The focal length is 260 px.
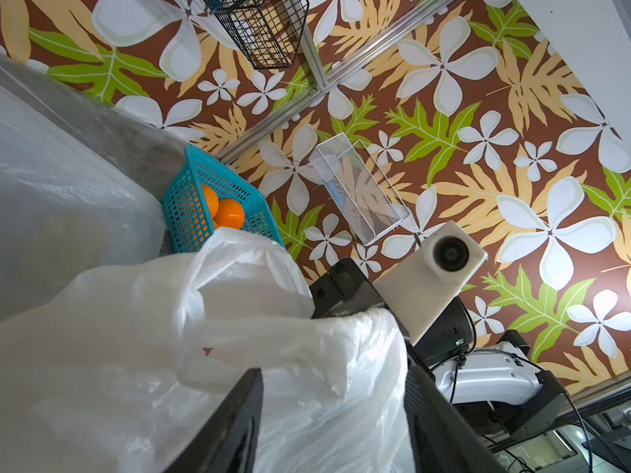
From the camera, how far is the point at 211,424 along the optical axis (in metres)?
0.071

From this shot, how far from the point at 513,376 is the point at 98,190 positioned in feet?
1.936

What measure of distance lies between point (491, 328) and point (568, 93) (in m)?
0.601

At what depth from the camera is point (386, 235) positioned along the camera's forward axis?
749 mm

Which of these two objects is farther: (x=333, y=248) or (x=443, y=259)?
(x=333, y=248)

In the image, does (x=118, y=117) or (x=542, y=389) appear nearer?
(x=542, y=389)

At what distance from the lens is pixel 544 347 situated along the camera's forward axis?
0.635 metres

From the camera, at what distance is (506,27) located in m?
0.679

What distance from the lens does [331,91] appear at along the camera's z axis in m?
0.809

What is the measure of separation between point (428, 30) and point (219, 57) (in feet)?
1.936

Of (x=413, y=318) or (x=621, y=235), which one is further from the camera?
(x=621, y=235)

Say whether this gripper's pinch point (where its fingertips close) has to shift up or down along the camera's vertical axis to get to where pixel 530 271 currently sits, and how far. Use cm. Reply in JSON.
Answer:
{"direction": "down", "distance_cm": 3.6}

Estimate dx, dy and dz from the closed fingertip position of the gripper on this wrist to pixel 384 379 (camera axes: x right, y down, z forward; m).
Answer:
(0.027, 0.016, 0.032)

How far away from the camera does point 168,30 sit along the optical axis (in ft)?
1.572

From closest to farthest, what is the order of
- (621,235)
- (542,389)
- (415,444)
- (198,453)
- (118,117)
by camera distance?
(198,453) < (415,444) < (542,389) < (118,117) < (621,235)

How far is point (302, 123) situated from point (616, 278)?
91.5 centimetres

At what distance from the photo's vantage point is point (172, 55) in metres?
0.521

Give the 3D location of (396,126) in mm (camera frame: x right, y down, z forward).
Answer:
(238, -298, 750)

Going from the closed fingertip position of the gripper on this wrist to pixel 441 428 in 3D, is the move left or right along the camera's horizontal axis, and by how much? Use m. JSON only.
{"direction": "right", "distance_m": 0.025}

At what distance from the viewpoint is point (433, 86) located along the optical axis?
726 millimetres

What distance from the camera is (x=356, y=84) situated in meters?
0.788

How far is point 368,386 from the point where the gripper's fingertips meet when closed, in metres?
0.037

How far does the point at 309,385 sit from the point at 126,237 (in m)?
0.378

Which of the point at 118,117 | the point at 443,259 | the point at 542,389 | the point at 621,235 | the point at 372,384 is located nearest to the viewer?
the point at 372,384

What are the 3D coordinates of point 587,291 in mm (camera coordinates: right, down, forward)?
(676, 128, 611)

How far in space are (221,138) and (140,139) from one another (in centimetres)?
29.1

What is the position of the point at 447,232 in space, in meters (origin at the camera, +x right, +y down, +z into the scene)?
(0.088, -0.003, 0.169)
